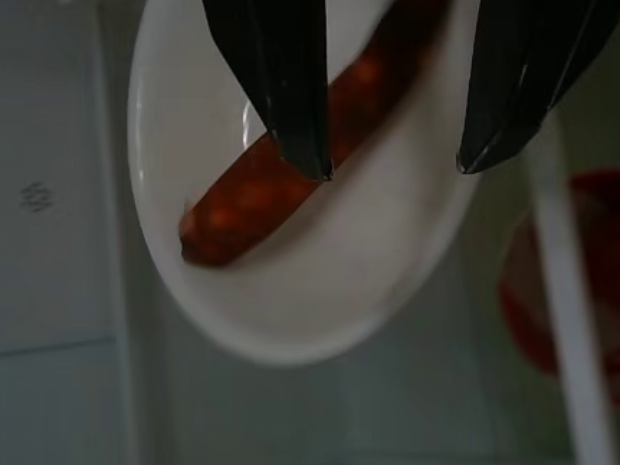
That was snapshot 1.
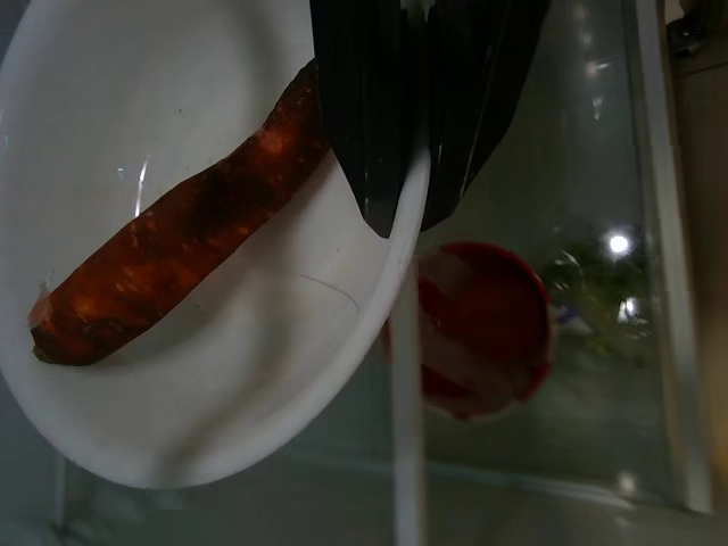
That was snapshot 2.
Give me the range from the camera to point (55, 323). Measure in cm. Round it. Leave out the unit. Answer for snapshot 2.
13
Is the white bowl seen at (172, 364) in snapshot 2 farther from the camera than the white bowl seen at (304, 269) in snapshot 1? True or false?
False
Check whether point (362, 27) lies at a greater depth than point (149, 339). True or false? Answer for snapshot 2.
False
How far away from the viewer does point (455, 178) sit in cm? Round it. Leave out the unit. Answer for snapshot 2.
8
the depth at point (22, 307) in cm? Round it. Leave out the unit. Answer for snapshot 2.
15
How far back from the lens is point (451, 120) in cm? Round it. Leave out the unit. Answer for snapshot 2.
7
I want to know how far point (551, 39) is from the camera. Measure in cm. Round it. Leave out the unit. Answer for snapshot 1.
7
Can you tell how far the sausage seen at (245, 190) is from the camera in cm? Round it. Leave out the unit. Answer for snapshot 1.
18
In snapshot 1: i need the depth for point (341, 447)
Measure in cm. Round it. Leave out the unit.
40
